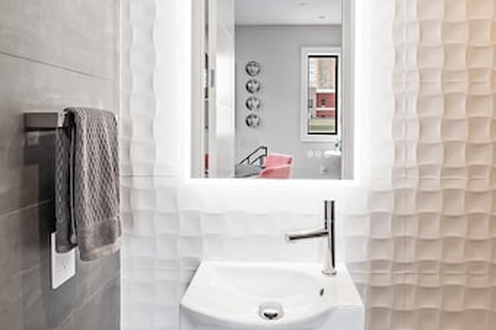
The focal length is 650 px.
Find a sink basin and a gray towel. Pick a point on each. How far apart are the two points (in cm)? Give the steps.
Sink basin: at (270, 301), depth ≈ 159.6 cm
Gray towel: at (88, 184), depth ≈ 125.8 cm
Difference across the image ≈ 47.8 cm
Depth difference = 159.6 − 125.8 = 33.8 cm
Distance = √(difference across the image² + depth difference²) = √(47.8² + 33.8²) = 58.5 cm
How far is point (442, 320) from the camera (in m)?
1.648
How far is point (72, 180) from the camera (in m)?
1.238
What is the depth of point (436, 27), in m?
1.642
